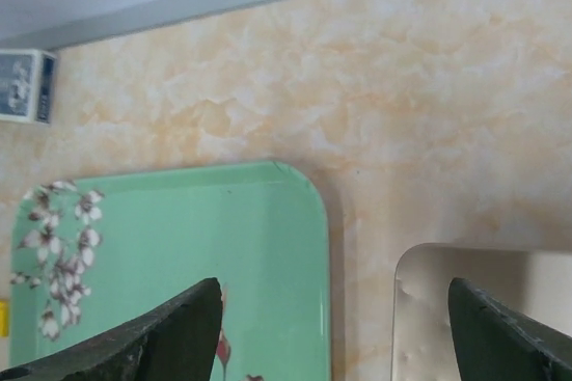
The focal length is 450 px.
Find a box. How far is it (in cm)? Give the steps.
Pixel: (15, 71)
Opposite edges: (10, 121), (17, 50)
Size in pixels = √((17 − 10)² + (121 − 50)²) = 71 px
Actual size ≈ 6.4 cm
Depth = focal length × actual size ÷ size in pixels = 450 × 6.4 ÷ 71 = 40.6 cm
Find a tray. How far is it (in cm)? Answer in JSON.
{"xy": [121, 237], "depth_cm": 36.1}
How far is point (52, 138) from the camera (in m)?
0.405
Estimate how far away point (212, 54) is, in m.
0.339
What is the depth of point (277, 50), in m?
0.317
